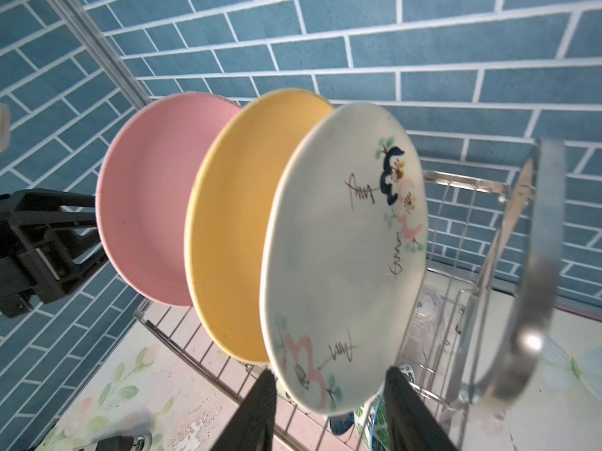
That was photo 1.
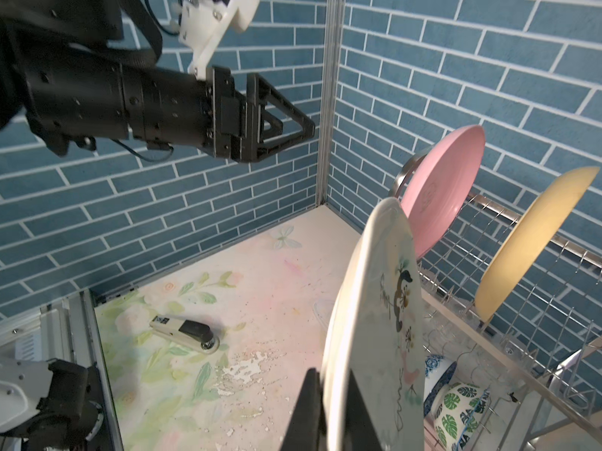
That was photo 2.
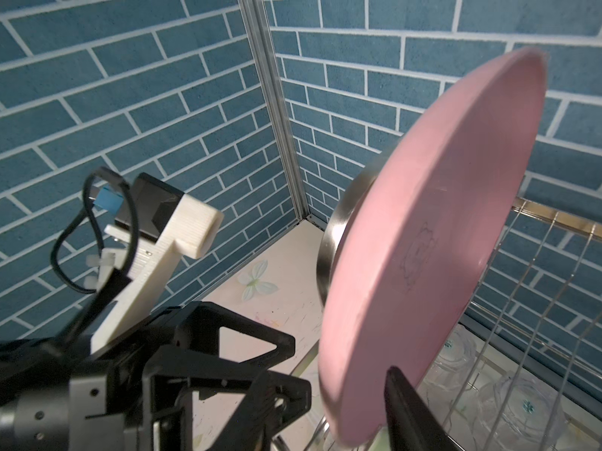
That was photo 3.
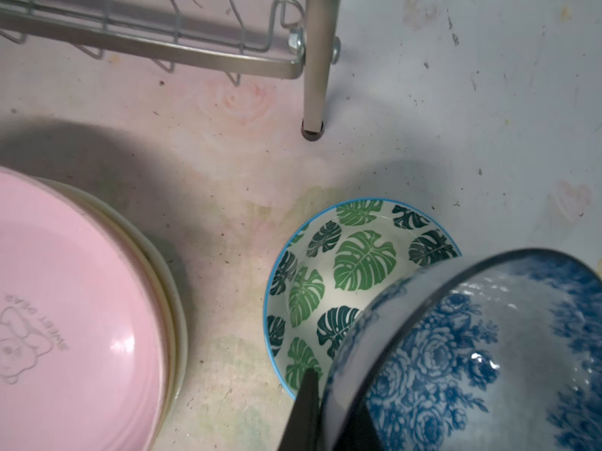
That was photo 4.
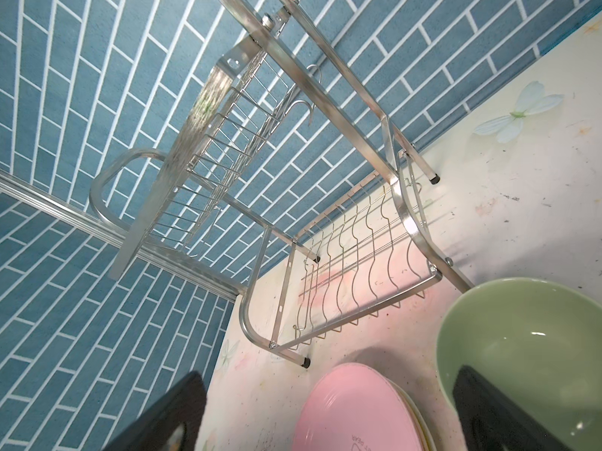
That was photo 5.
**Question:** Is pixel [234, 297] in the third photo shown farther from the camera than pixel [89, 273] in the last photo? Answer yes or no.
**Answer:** no

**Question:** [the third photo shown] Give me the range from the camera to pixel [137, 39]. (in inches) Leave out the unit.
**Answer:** 16.8

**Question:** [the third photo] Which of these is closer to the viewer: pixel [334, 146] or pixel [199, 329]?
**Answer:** pixel [199, 329]

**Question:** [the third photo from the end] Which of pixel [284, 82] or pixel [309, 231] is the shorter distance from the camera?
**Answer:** pixel [284, 82]

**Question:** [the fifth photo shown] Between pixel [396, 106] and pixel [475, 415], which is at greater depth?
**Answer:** pixel [396, 106]

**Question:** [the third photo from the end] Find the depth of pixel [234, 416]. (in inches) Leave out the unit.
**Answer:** 2.8

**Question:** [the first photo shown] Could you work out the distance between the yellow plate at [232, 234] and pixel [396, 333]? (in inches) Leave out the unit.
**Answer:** 6.6

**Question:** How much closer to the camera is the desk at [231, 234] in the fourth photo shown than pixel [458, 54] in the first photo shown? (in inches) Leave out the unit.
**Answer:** 2.9

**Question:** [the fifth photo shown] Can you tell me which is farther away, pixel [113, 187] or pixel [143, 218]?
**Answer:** pixel [113, 187]

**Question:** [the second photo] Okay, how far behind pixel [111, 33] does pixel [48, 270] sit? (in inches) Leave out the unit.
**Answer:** 17.1

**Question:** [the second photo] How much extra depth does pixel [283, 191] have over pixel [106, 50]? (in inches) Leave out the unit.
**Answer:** 28.0

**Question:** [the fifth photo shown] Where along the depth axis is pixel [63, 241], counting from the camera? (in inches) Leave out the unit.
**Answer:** 30.1

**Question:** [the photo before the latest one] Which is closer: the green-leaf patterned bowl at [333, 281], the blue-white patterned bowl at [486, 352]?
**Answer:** blue-white patterned bowl

